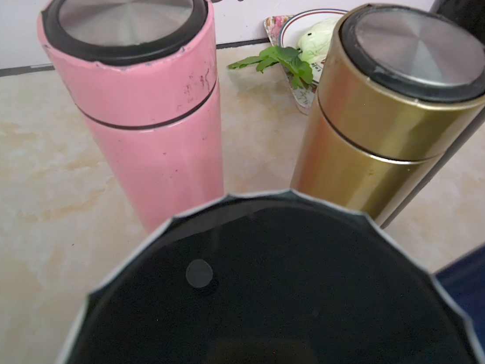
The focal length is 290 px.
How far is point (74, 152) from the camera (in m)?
0.331
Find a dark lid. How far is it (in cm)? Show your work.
Location: (126, 17)
Opposite edges: (43, 16), (205, 20)
Size in pixels = √((205 − 43)² + (20 − 16)²) = 162 px
True size ≈ 5.7 cm
Distance = focal length × true size ÷ size in pixels = 290 × 5.7 ÷ 162 = 10.2 cm
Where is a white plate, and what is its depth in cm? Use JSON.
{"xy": [296, 23], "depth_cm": 48.2}
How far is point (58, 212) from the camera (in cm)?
29.0
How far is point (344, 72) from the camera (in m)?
0.110
